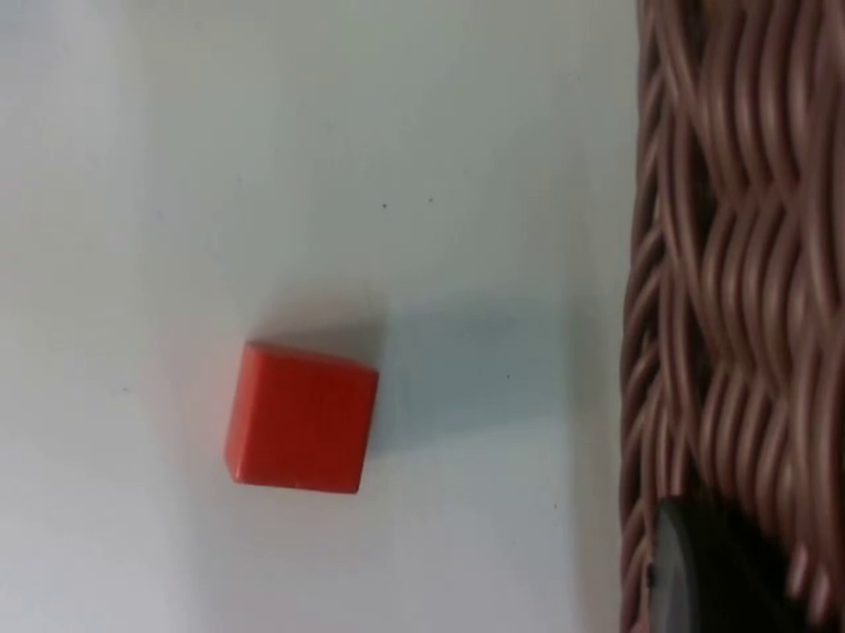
I'd like the distance from the camera to the red block.
Options: 18.6 cm | 10.1 cm
18.6 cm
Looking at the picture, what's the actual width of the red block?
Options: 0.8 cm | 1.6 cm | 6.5 cm | 3.2 cm
3.2 cm
